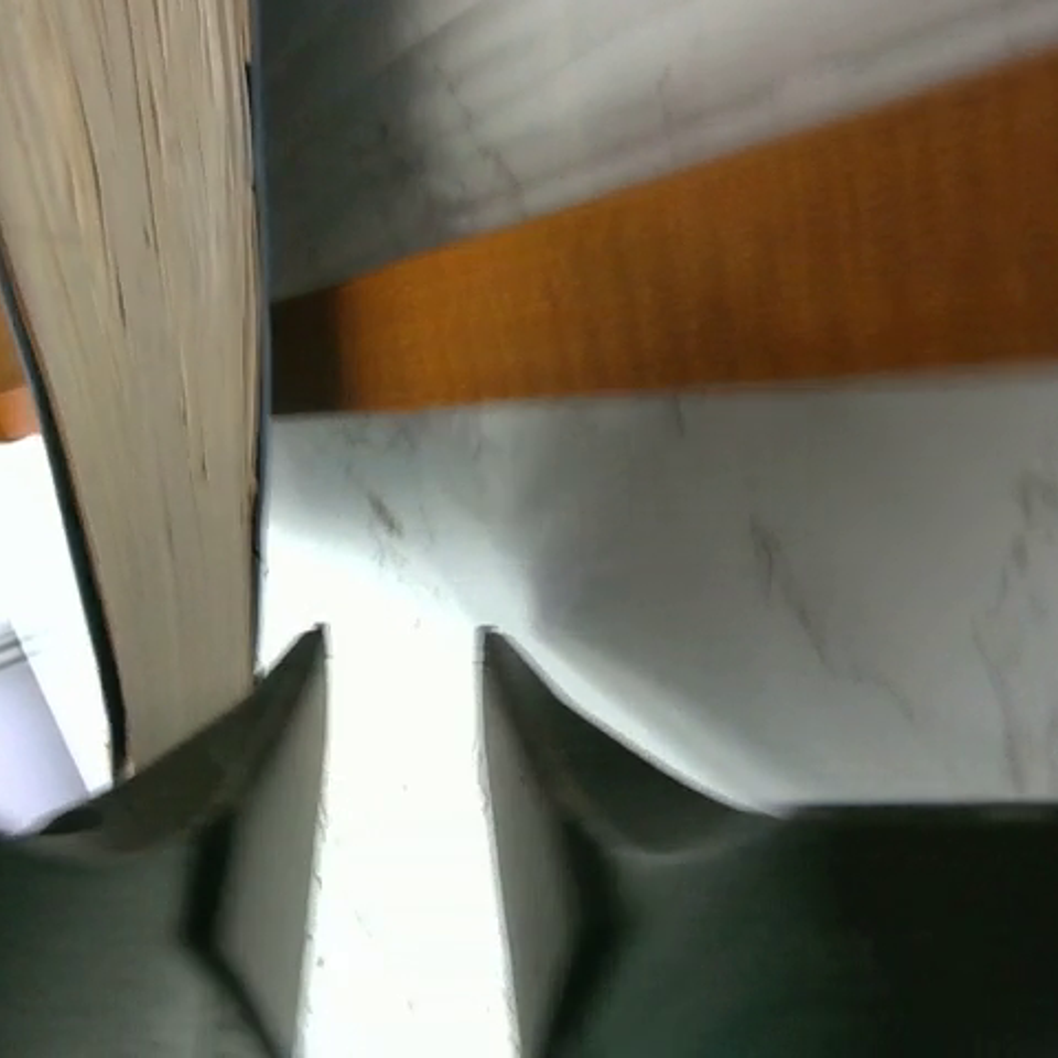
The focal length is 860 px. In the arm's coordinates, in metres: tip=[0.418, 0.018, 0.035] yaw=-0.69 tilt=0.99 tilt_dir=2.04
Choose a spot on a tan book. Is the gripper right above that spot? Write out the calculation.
Tan book: at (89, 120)
Spot straight below the gripper: (502, 607)
Offset right in the picture ≈ -0.010 m
Offset up in the picture ≈ 0.084 m
Picture right, in the arm's axes = (cos(yaw), sin(yaw)) = (cos(-0.69), sin(-0.69)) = (0.771, -0.637)
Picture up, in the arm's axes = (-sin(yaw), cos(yaw)) = (0.637, 0.771)
Move = offset right × picture right + offset up × picture up = -0.010 × (0.771, -0.637) + 0.084 × (0.637, 0.771) = (0.046, 0.071) m
New position = tip + move = (0.418, 0.018) + (0.046, 0.071) = (0.464, 0.089) m
Length of the move = √(0.046² + 0.071²) = 0.085 m
Lined up (within 0.02 m)? 0.085 ≥ 0.02, so no
